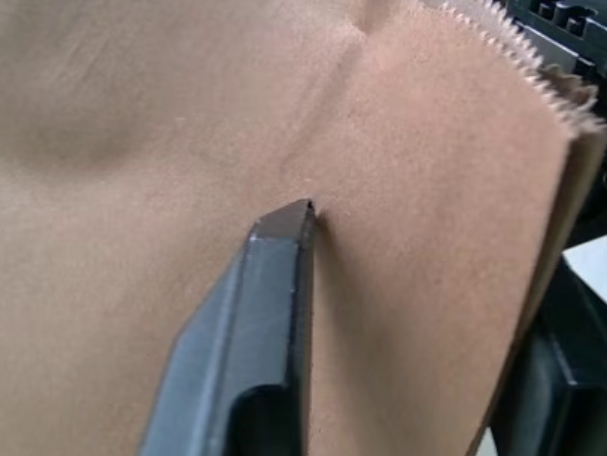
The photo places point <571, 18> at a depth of 4.6 inches.
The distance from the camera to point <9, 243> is 4.9 inches.
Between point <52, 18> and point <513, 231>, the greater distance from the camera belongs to point <52, 18>.
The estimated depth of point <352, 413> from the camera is 3.7 inches.
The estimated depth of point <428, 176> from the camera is 3.3 inches.
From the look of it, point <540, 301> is 2.6 inches from the camera.
